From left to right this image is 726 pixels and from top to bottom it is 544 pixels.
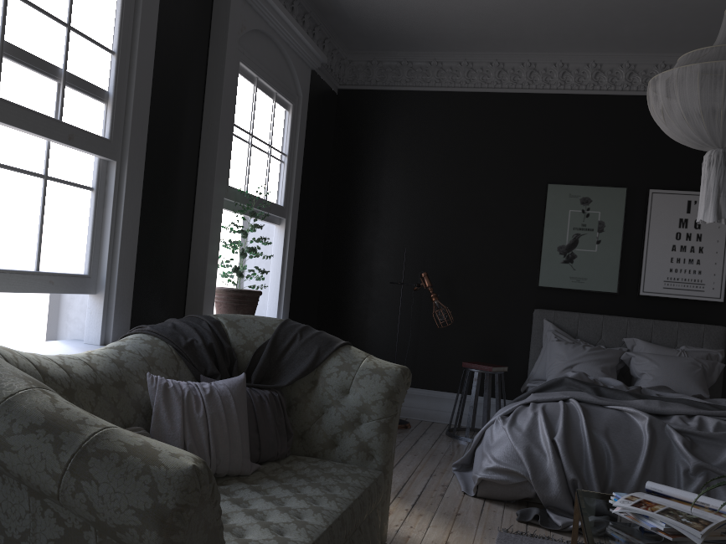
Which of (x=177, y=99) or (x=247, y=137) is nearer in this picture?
(x=177, y=99)

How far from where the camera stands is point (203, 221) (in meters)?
5.08

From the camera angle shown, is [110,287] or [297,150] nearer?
[110,287]

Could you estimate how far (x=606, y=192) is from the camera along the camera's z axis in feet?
24.8

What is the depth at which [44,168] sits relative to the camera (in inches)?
137

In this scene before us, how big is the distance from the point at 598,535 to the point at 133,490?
174 centimetres

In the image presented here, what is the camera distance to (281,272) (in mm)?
6648

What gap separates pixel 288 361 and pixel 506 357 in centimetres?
425

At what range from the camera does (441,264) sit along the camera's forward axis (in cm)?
794

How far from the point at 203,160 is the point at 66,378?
8.54 feet

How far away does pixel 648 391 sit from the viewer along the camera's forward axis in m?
6.20

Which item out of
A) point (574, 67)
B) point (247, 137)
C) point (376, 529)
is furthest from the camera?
point (574, 67)

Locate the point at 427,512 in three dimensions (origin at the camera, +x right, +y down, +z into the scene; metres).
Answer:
(0.40, 1.49, 4.57)

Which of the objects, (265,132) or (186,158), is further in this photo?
(265,132)

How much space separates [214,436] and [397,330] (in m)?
4.92

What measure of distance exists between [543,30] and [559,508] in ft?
14.7

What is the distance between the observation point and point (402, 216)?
26.4 ft

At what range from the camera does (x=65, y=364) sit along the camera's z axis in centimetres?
288

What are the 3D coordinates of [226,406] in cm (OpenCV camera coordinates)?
(-62, 61, 332)

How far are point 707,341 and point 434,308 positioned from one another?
2.62 metres

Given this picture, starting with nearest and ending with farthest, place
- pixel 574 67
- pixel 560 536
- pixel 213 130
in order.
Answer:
pixel 560 536
pixel 213 130
pixel 574 67

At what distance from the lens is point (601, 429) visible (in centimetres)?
494

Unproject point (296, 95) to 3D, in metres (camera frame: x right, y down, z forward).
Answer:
(-0.60, -1.57, 6.63)
